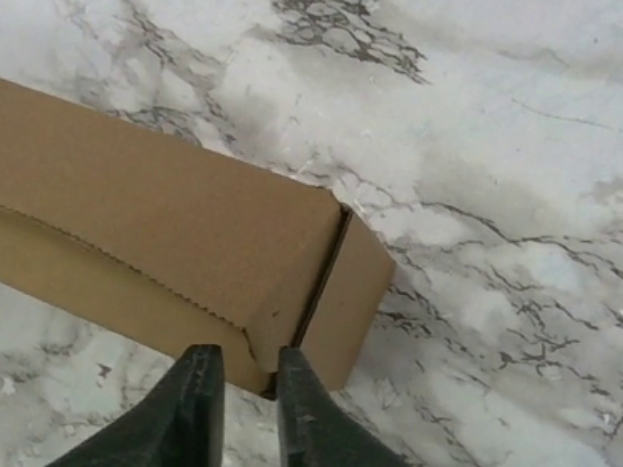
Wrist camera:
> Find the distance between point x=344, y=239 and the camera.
Close to 170 mm.
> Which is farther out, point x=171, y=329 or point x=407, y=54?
Point x=407, y=54 is farther.
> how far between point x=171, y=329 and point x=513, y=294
Roughly 129 mm.
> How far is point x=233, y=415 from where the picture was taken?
The depth is 259 mm.
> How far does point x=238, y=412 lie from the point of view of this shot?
Looks like 259 mm.
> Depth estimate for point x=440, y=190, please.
256 mm.
